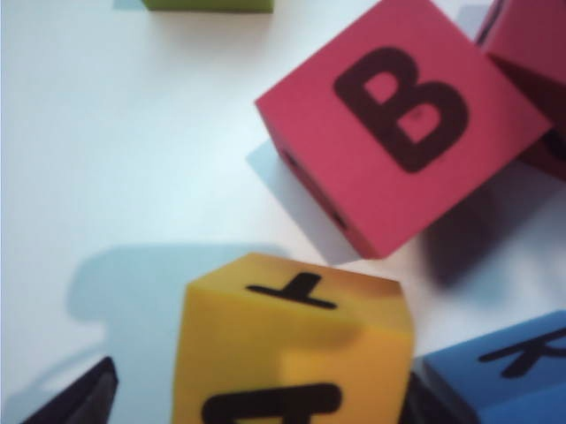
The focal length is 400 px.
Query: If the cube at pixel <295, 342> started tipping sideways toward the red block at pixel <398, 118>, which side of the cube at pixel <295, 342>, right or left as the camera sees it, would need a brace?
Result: right
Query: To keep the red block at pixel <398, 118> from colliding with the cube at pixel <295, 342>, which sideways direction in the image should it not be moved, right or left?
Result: left
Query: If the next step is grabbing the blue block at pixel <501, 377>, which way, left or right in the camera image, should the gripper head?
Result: right
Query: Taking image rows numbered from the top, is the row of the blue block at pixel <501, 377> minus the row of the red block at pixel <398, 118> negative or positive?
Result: positive
